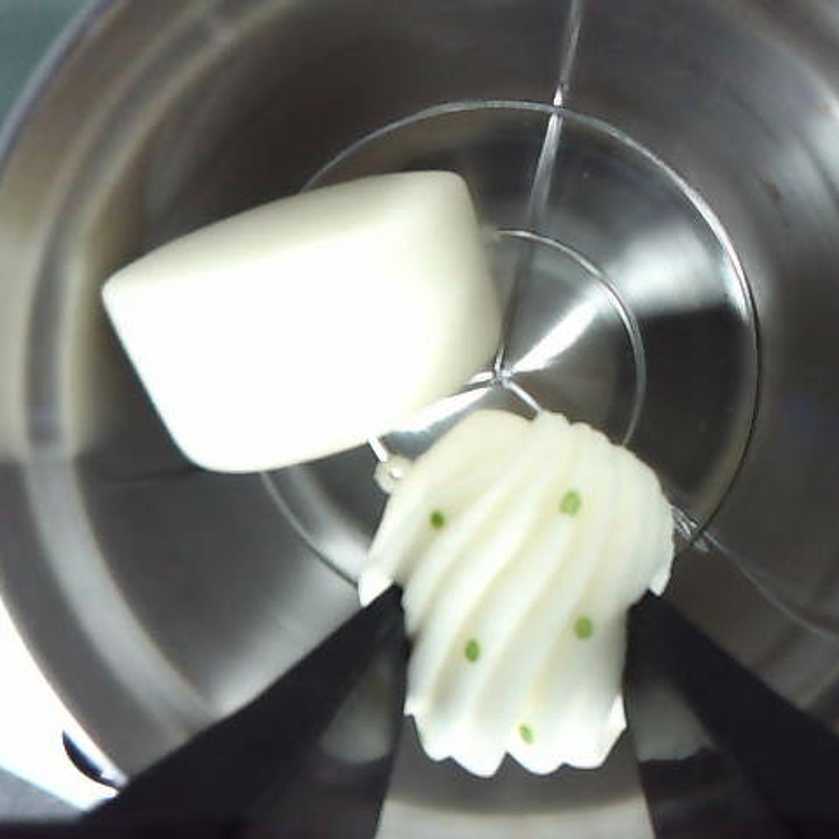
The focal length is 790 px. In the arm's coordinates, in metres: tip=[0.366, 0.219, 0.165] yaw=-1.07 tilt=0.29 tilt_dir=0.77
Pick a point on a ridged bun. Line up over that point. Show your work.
Ridged bun: at (523, 596)
Spot straight below the gripper: (516, 606)
Gap right in the image ≈ 0.002 m
Gap up in the image ≈ 0.008 m
Image right, in the arm's axes = (cos(yaw), sin(yaw)) = (cos(-1.07), sin(-1.07)) = (0.480, -0.877)
Image up, in the arm's axes = (-sin(yaw), cos(yaw)) = (0.877, 0.480)
Move = gap right * image right + gap up * image up = 0.002 * (0.480, -0.877) + 0.008 * (0.877, 0.480) = (0.008, 0.002) m
New position = tip + move = (0.366, 0.219) + (0.008, 0.002) = (0.374, 0.221) m
Length of the move = sqrt(0.008^2 + 0.002^2) = 0.008 m
Lined up before moving (within 0.02 m)? 0.008 < 0.02, so yes
